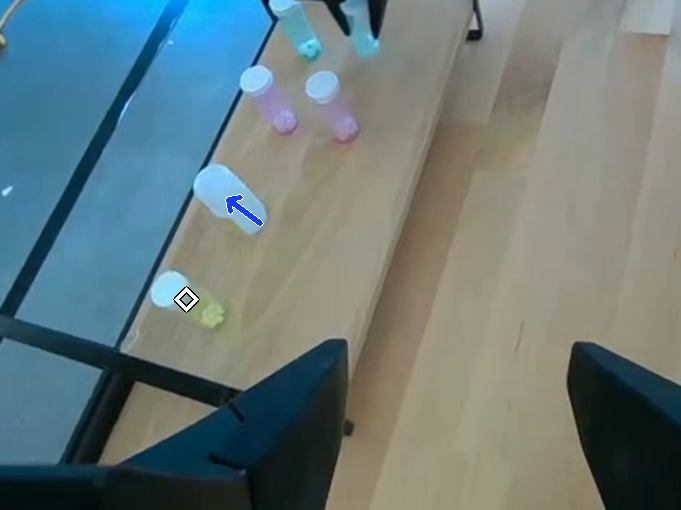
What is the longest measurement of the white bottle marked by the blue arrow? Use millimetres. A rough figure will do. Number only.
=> 67
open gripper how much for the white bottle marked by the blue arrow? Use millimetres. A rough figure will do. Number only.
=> 33
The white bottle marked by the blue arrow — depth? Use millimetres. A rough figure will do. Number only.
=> 403
